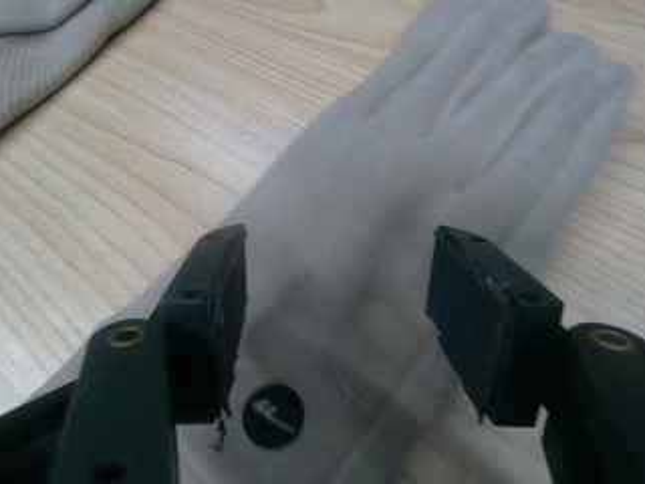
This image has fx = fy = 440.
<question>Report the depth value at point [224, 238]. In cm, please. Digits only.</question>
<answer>9.2</answer>
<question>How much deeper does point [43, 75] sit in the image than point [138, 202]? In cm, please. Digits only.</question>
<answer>2.5</answer>
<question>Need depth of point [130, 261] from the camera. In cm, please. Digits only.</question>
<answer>14.3</answer>
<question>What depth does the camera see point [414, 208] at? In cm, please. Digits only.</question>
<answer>12.2</answer>
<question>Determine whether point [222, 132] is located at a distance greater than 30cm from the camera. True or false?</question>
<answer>False</answer>
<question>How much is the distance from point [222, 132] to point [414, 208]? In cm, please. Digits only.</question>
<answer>8.3</answer>
